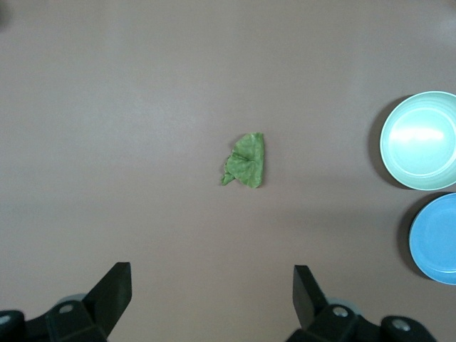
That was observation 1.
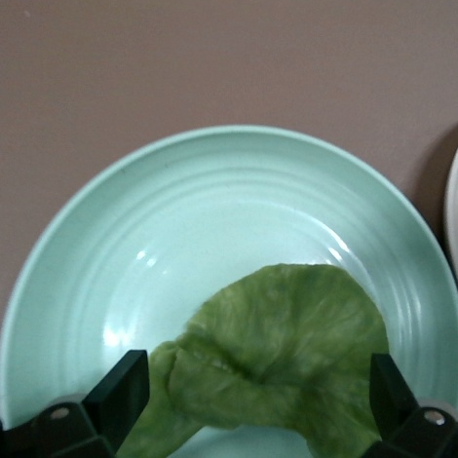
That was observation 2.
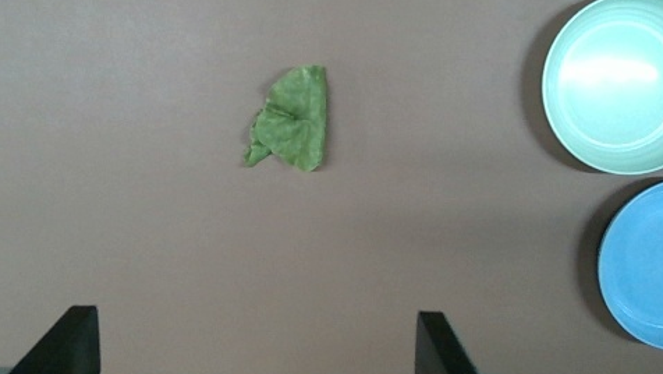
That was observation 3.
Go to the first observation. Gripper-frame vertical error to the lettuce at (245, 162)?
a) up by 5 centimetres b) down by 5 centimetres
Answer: a)
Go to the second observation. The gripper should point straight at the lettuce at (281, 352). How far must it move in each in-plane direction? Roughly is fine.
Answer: right by 1 centimetre, up by 0 centimetres
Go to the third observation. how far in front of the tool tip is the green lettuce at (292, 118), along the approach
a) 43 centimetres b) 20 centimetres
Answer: a)
